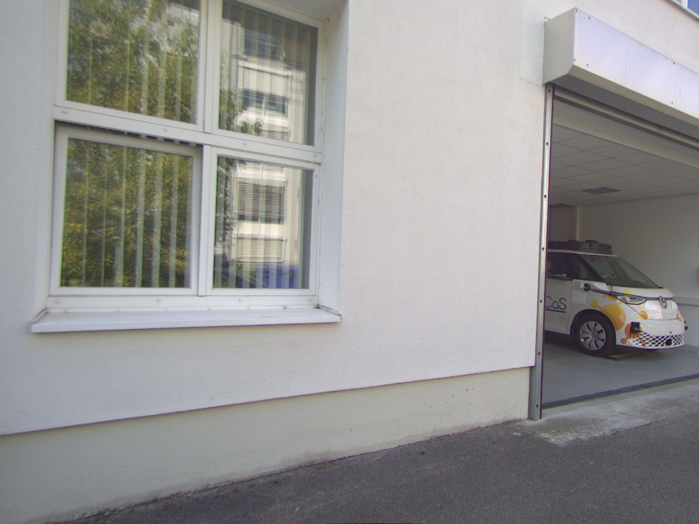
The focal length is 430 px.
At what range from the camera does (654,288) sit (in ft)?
23.7

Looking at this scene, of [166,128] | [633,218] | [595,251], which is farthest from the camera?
[633,218]

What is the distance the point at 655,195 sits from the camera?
8744mm

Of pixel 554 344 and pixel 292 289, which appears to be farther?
pixel 554 344

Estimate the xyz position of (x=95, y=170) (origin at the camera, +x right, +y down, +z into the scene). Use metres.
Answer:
(-4.16, -1.45, 7.39)

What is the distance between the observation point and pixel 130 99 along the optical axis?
291cm

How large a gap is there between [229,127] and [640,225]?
30.3ft

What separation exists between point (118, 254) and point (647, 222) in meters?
9.96

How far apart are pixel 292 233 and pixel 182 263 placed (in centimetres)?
101

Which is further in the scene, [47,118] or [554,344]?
[554,344]

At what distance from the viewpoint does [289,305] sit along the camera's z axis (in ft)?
11.1

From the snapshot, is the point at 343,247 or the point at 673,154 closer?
the point at 343,247

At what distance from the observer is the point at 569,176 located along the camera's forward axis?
7841 millimetres

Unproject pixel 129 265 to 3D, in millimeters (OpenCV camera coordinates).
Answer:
(-1436, 25, 2931)

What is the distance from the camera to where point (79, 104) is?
2792 mm

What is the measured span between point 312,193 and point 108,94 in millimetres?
1489

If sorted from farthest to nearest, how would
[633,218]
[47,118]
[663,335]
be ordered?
[633,218] → [663,335] → [47,118]

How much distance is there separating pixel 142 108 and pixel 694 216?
963cm

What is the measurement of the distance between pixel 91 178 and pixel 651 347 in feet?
33.6

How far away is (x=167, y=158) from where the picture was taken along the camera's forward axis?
10.7 ft

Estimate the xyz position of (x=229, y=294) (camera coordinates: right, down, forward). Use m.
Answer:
(-0.88, 0.24, 3.23)

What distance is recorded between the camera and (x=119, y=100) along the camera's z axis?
9.51 feet

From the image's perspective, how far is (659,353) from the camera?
708 centimetres
